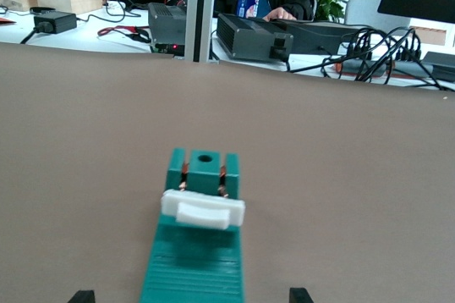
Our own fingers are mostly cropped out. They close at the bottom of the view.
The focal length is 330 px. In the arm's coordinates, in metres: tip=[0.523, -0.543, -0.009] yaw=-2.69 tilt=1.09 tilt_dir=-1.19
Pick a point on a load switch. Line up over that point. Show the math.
Load switch: at (194, 274)
Going straight down, the gripper lands at: (194, 296)
Gap right in the image ≈ -0.002 m
Gap up in the image ≈ -0.011 m (measured parallel to the ground, though from here the point appears above the landing spot)
Image right, in the arm's axes = (cos(yaw), sin(yaw)) = (cos(-2.69), sin(-2.69)) = (-0.900, -0.436)
Image up, in the arm's axes = (-sin(yaw), cos(yaw)) = (0.436, -0.900)
Move = gap right × image right + gap up × image up = -0.002 × (-0.900, -0.436) + (-0.011) × (0.436, -0.900) = (-0.003, 0.011) m
Target = tip + move = (0.523, -0.543) + (-0.003, 0.011) = (0.520, -0.532) m
Length of the move = √((-0.003)² + 0.011²) = 0.011 m
Lined up already (within 0.02 m)? 0.011 < 0.02, so yes
